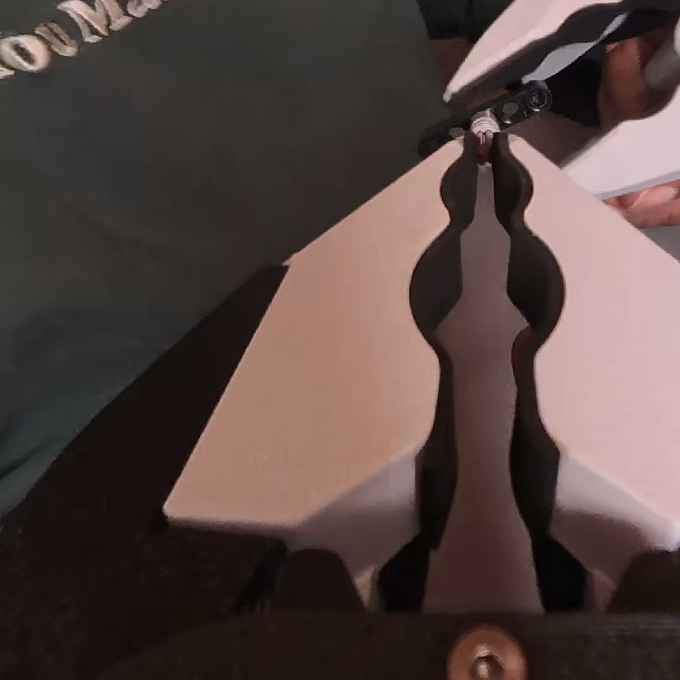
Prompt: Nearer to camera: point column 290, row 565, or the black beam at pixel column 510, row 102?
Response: Point column 290, row 565 is in front.

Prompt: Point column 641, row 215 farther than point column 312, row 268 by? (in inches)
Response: Looks like 4.2 inches.

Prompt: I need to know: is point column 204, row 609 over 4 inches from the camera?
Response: no

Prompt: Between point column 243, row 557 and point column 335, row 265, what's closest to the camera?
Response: Point column 243, row 557 is closest.

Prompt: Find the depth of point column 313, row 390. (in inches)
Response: About 3.2 inches from the camera.

